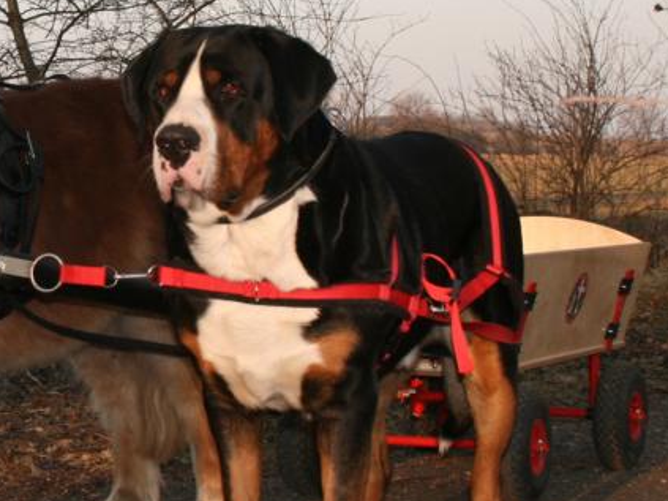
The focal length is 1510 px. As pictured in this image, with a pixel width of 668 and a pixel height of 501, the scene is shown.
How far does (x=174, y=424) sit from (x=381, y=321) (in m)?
1.87

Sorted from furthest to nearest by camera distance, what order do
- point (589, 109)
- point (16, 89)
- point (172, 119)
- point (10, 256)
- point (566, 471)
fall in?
point (589, 109), point (566, 471), point (16, 89), point (10, 256), point (172, 119)

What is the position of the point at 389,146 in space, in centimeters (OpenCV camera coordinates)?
(18, -35, 505)

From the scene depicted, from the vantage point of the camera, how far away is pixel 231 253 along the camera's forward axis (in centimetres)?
421

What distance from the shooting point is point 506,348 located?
200 inches

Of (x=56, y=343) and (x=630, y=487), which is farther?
(x=630, y=487)

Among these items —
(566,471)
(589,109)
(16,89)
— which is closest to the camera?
(16,89)

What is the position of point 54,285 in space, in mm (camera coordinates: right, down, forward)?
(-931, 116, 5005)

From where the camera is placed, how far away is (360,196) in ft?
14.2

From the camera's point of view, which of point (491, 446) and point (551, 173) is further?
point (551, 173)

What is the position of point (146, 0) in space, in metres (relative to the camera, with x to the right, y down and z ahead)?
(-1.07, -1.42, 8.58)

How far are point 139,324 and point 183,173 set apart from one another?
6.53ft

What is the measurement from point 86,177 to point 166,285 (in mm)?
1416

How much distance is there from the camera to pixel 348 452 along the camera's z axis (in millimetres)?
4176

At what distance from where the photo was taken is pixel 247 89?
13.1ft

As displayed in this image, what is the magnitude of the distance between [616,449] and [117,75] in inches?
140

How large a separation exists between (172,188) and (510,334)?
62.7 inches

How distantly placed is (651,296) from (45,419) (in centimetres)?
619

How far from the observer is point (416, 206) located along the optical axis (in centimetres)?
475

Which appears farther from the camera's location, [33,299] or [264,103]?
[33,299]

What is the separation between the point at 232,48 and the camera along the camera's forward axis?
4015mm

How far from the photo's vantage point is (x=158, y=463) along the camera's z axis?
588 centimetres

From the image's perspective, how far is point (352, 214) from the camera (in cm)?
431
